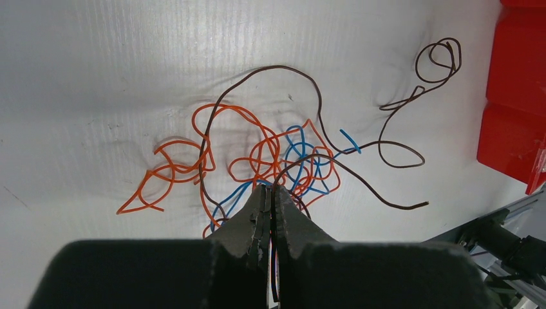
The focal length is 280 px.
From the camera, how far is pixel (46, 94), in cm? ~14.0 centimetres
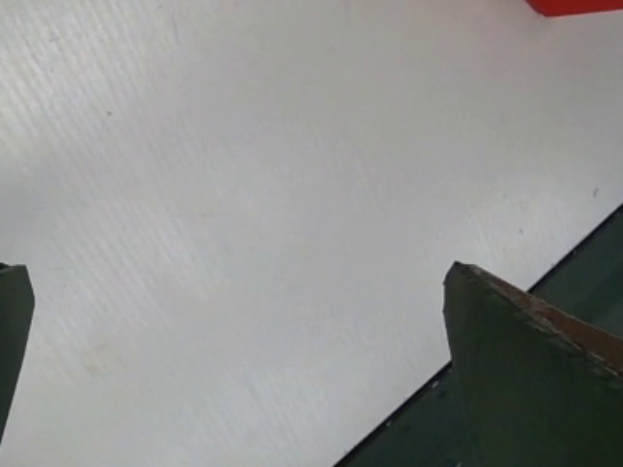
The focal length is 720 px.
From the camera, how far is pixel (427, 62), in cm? ~40.7 centimetres
